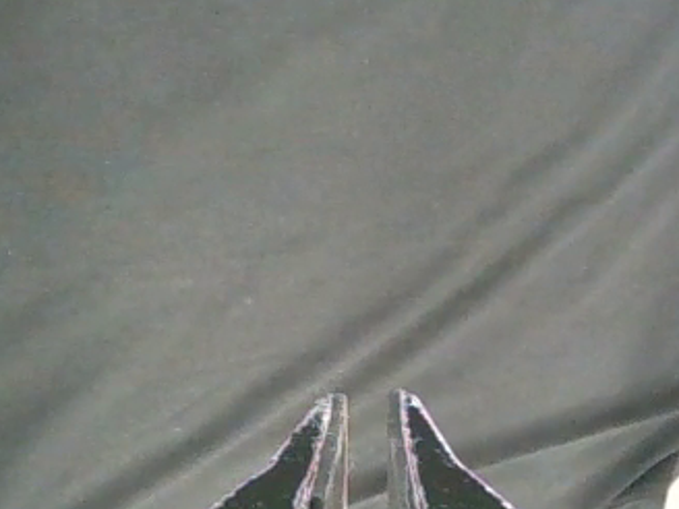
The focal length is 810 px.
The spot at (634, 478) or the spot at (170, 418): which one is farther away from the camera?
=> the spot at (634, 478)
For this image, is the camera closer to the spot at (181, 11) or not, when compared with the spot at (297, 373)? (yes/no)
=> yes
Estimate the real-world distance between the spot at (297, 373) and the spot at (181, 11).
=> 13.9 centimetres
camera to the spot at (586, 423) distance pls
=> 45.3 centimetres
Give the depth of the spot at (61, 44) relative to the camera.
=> 20.0 centimetres
